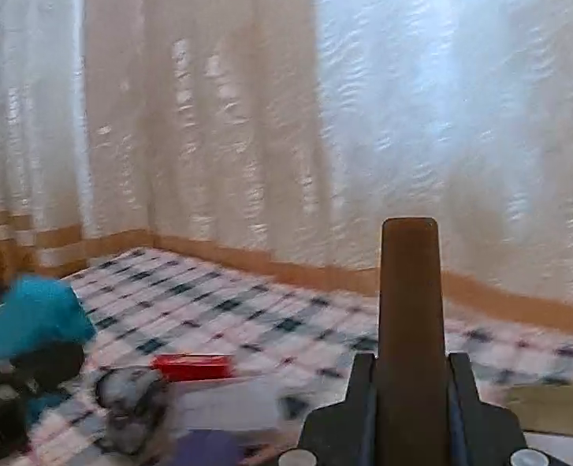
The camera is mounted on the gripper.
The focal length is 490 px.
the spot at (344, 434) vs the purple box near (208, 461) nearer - The spot at (344, 434)
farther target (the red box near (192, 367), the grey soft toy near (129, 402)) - The red box
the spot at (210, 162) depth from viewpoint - 59.8cm
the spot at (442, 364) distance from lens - 10.3cm
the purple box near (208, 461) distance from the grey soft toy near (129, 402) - 7.4cm
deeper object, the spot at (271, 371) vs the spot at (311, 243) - The spot at (311, 243)
